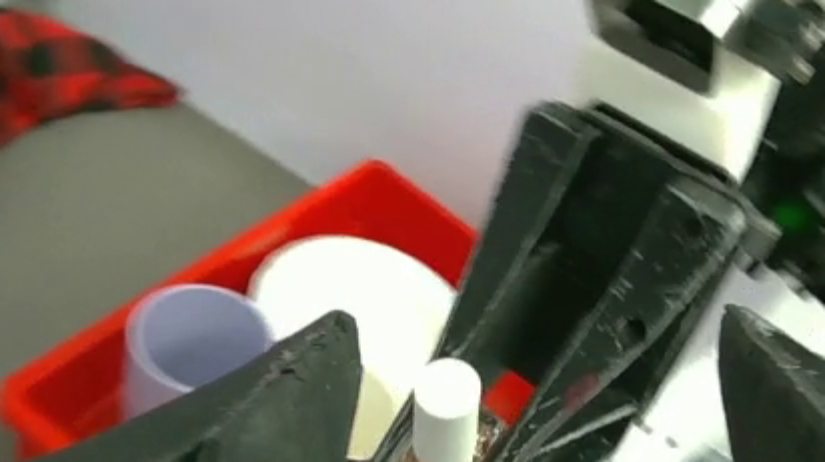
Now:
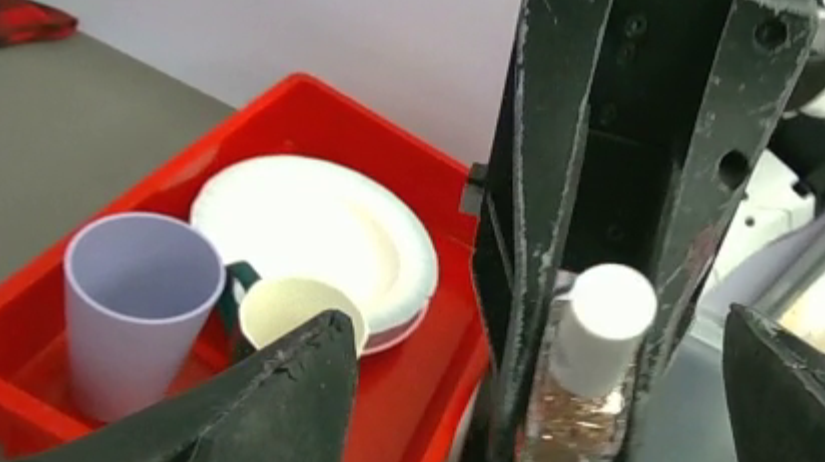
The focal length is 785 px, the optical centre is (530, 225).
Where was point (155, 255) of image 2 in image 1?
[210, 326]
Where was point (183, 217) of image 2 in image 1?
[242, 290]
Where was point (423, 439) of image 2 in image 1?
out of view
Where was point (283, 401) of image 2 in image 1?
on the gripper
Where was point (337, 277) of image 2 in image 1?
[382, 361]
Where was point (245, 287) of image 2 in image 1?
hidden
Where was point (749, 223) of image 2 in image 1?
hidden
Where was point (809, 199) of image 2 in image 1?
out of view
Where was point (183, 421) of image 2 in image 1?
on the gripper
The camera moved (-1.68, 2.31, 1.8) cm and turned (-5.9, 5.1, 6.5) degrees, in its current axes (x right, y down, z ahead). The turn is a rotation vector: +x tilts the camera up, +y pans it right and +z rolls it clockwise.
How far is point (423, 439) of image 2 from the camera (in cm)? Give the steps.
Same point in image 1: out of view, so can't triangulate
Depth ≈ 56.3 cm
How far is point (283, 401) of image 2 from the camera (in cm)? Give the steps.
Same point in image 1: it moves with the camera, so can't triangulate
Depth ≈ 11.0 cm
